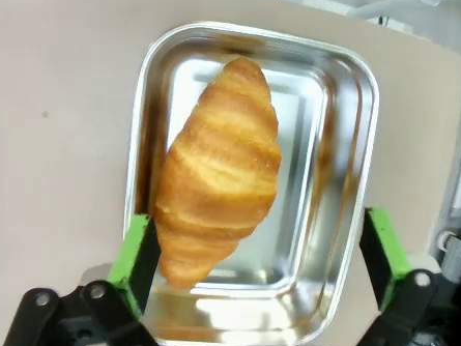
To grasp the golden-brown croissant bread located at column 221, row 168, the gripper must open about 6.4 centimetres.
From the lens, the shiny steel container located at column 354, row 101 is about 21.0 centimetres away.
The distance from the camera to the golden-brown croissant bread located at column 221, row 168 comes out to 19.2 centimetres.
